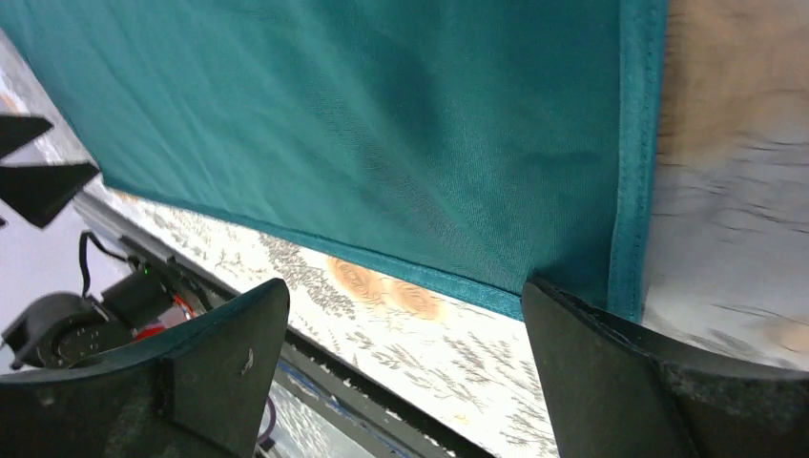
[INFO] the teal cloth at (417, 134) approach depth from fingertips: 3.4 cm
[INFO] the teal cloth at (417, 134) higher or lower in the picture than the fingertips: higher
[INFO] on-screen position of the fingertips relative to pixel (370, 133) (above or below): below
